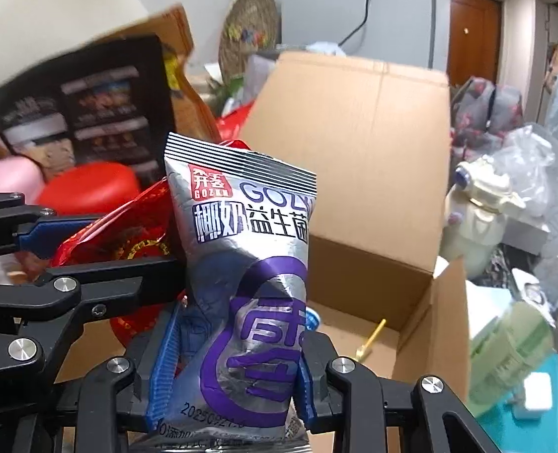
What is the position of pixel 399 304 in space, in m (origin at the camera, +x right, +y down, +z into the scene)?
(0.118, 0.074, 0.274)

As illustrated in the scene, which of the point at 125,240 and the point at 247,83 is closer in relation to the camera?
the point at 125,240

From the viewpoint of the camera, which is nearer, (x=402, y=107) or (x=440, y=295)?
(x=440, y=295)

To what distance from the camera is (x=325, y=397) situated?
0.237 ft

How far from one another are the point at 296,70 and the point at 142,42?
0.20 m

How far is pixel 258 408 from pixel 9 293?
0.08 metres

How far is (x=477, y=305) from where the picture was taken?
0.25 meters

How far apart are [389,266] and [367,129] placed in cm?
14.3

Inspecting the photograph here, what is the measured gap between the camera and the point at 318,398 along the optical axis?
72 mm

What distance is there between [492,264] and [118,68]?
1.847ft

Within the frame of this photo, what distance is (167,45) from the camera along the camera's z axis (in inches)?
9.93

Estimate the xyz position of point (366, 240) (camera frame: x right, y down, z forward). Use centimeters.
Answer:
(7.8, 1.2, 26.3)

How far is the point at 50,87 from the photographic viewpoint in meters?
0.22

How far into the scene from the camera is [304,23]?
766mm

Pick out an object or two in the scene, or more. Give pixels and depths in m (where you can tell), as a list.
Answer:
- red packet [118,244]: 0.117 m
- white bottle [475,229]: 0.316 m
- box [361,164]: 0.289 m
- pale green cup [510,353]

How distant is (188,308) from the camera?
9.9cm

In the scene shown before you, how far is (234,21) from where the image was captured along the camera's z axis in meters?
0.45

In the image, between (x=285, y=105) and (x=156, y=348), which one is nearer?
(x=156, y=348)
